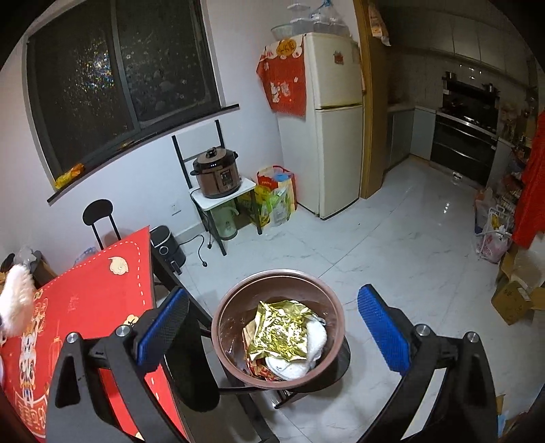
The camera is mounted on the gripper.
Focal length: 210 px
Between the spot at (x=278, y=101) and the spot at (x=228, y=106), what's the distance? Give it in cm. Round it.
37 cm
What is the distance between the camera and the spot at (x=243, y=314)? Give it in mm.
462 mm
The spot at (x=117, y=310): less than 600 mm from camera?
yes
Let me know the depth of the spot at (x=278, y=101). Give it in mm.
1319 mm
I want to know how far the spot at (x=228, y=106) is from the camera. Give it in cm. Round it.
135 cm
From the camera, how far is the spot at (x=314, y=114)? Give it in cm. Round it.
113 cm
